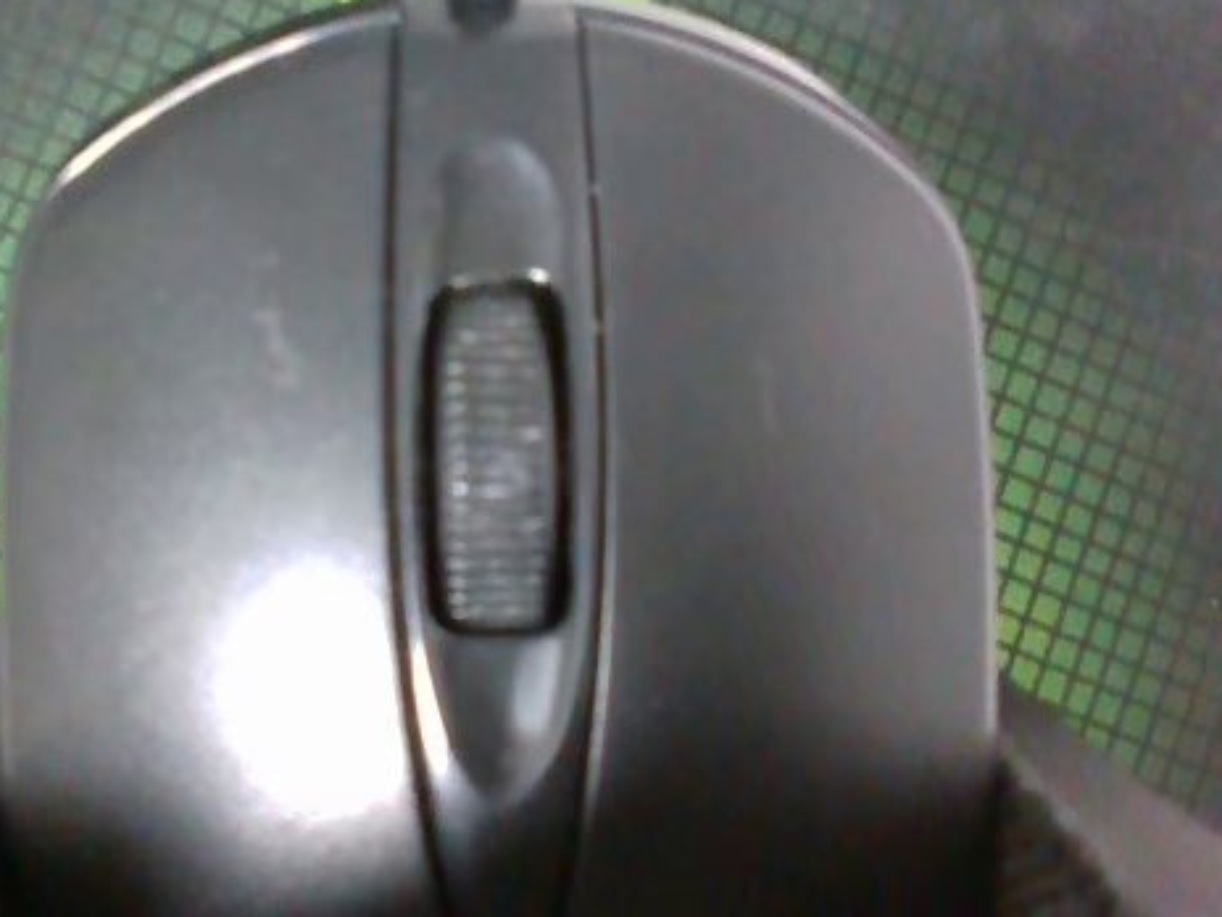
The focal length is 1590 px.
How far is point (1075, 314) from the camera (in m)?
0.176
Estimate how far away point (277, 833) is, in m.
0.079
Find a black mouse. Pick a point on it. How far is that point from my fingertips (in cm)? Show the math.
Where the fingertips would meet: pixel (463, 767), depth ≈ 12.4 cm
Black mouse: pixel (485, 530), depth ≈ 8.0 cm
Forward = object depth - fingertip depth = 8.0 - 12.4 = -4.4 cm
Right of the fingertips ≈ 0.0 cm
Down from the fingertips ≈ -2.2 cm
Straight-line distance = √(forward² + right² + down²) = √((-4.4)² + 0.0² + (-2.2)²) = 4.9 cm
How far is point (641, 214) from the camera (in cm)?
8.4
